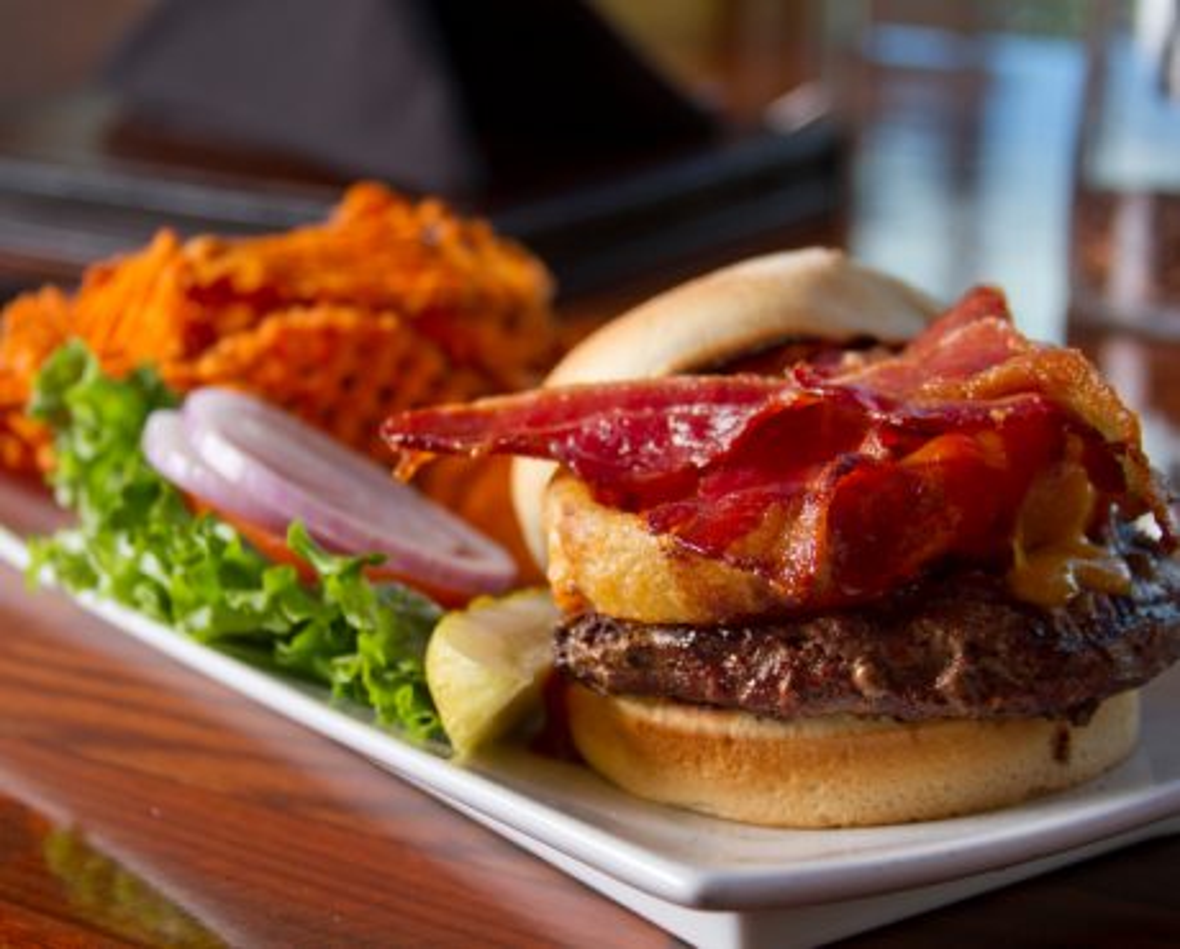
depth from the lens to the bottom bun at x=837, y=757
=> Approximately 24.5 inches
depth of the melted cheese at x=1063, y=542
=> Approximately 25.0 inches
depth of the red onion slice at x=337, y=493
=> Approximately 30.3 inches
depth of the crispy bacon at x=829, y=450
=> Approximately 25.2 inches
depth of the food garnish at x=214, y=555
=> Approximately 28.5 inches
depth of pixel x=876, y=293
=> Approximately 29.6 inches
